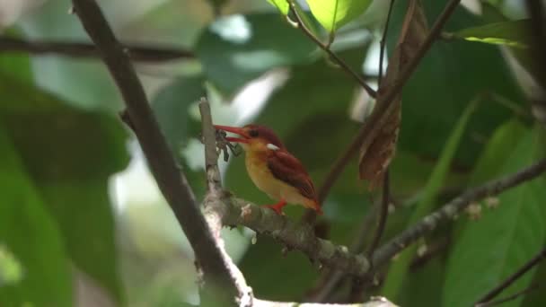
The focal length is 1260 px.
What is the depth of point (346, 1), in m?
1.18
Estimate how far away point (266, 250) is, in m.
1.70
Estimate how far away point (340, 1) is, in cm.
117.6
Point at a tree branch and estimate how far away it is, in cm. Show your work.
Location: (293, 234)
Edges: (223, 202), (366, 270)
Size in pixels = √((366 − 223)² + (270 − 202)²) = 158 px
Physical size ≈ 13.8 cm
Depth = focal length × physical size ÷ size in pixels = 1260 × 13.8 ÷ 158 = 110.1 cm
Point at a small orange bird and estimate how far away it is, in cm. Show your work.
Location: (274, 167)
Edges: (216, 125), (319, 214)
Size in pixels = √((319 − 216)² + (214 − 125)²) = 136 px
Physical size ≈ 12.4 cm
Depth = focal length × physical size ÷ size in pixels = 1260 × 12.4 ÷ 136 = 114.9 cm
